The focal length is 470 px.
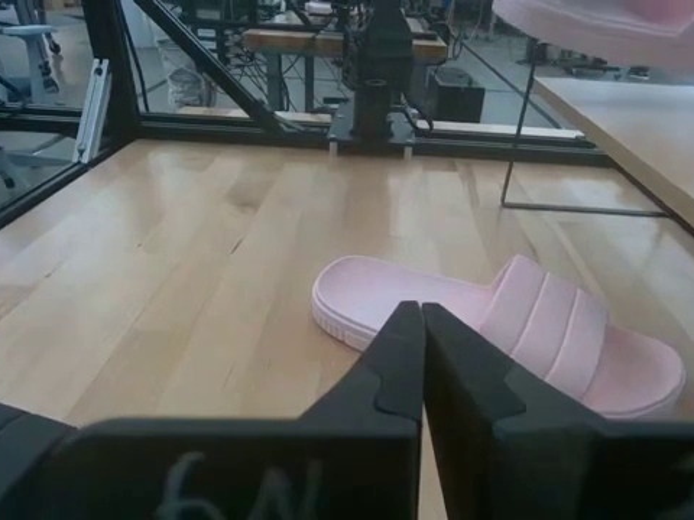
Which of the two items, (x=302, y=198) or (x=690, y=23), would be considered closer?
(x=690, y=23)

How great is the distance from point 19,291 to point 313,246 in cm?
24.4

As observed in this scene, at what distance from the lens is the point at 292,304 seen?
0.384 metres

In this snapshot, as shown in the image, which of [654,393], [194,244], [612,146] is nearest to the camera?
[654,393]

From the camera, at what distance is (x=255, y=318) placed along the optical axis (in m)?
0.367

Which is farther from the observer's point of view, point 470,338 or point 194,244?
point 194,244

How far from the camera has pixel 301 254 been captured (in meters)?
0.448

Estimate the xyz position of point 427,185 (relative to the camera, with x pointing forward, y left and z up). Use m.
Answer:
(0.605, -0.105, 0.096)

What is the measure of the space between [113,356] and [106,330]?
31 millimetres

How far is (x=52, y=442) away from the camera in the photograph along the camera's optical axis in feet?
0.706

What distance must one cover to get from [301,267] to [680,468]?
402 mm

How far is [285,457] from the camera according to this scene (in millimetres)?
35

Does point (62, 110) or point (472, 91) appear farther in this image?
point (472, 91)

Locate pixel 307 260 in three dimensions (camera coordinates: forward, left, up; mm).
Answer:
(441, 36, -1)

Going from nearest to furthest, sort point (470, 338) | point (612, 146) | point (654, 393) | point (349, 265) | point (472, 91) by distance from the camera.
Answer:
point (470, 338) < point (654, 393) < point (612, 146) < point (349, 265) < point (472, 91)

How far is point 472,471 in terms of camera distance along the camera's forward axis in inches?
2.72

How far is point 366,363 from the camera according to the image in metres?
0.075

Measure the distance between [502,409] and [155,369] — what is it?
0.304m

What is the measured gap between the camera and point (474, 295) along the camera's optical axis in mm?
344

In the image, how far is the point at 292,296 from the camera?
0.391 m

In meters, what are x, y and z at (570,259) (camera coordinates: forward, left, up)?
(0.456, -0.223, 0.001)

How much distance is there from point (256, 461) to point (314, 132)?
2.284 feet

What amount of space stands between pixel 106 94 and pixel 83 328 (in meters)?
0.439
